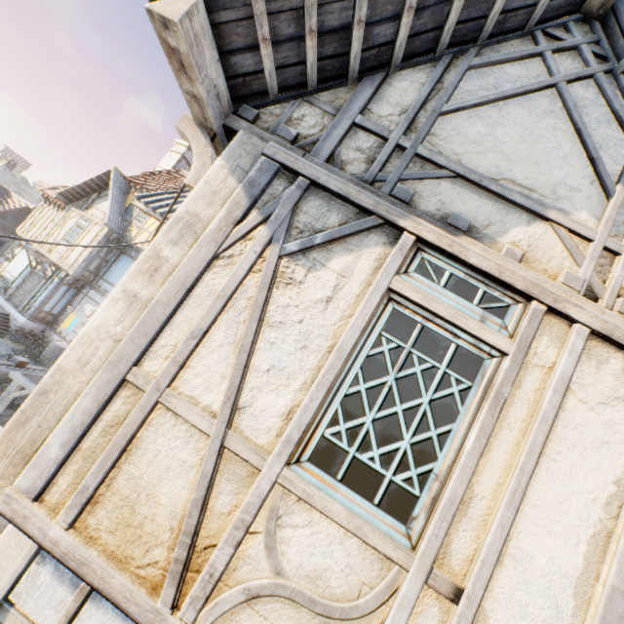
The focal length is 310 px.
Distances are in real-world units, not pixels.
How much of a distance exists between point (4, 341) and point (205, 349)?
18.1 m

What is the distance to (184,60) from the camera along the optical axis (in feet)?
6.81

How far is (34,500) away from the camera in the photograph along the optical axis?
1.86 m

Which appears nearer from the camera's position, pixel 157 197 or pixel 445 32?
pixel 445 32

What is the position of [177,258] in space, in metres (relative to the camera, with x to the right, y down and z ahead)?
(-0.97, -0.38, 2.26)

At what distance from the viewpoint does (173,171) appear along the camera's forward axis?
20.0 meters

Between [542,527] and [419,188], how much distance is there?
2432 mm

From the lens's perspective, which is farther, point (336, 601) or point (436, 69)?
point (436, 69)

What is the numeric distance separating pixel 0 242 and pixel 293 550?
35472 millimetres

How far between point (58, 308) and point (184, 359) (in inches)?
758

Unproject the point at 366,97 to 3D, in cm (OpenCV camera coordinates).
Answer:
(47, -184, 269)

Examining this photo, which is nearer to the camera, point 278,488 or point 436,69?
point 278,488

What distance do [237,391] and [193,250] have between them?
105cm

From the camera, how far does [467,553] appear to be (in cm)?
183

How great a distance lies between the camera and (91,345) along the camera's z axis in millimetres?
2111

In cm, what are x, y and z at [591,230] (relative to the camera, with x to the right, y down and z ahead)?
(215, -63, 240)

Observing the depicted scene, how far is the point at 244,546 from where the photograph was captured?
183cm

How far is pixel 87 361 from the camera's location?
6.85 ft

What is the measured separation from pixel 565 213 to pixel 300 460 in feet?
8.99

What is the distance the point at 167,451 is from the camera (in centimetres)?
196

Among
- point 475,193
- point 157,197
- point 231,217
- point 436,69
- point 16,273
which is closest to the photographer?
point 231,217

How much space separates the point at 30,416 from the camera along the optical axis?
6.57 ft

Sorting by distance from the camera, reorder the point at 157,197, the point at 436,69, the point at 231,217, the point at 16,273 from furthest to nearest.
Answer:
the point at 16,273
the point at 157,197
the point at 436,69
the point at 231,217
